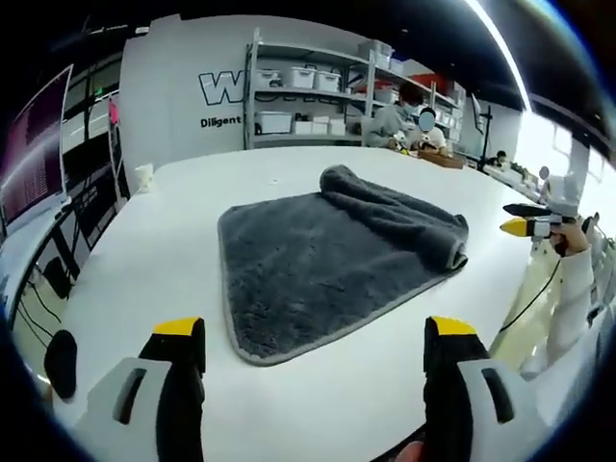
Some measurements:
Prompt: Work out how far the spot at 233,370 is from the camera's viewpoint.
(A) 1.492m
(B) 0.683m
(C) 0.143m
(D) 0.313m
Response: C

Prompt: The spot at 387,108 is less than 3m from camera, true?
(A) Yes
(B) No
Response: A

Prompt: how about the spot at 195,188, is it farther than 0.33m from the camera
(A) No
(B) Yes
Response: B

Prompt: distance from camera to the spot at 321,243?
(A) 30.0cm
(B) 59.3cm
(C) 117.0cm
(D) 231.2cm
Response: A

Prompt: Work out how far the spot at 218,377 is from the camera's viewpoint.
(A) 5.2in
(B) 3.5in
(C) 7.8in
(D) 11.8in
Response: A

